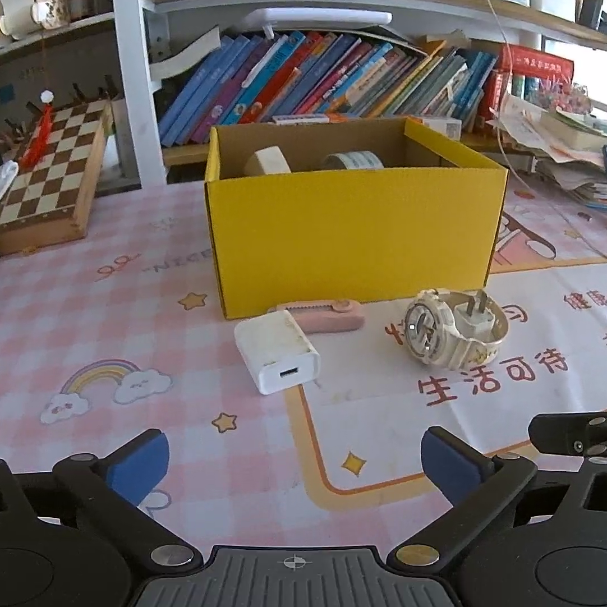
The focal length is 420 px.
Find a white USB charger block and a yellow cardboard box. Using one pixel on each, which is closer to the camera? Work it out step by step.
White USB charger block: pixel (276, 355), depth ≈ 26.7 cm
Yellow cardboard box: pixel (351, 230), depth ≈ 30.2 cm
Depths: 26.7 < 30.2
Closer to the camera: white USB charger block
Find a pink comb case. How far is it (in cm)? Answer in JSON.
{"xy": [328, 316], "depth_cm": 31.5}
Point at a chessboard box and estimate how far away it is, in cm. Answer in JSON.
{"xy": [51, 180], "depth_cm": 47.0}
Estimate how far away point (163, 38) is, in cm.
67.2
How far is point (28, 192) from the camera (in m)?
0.461
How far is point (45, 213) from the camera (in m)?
0.444
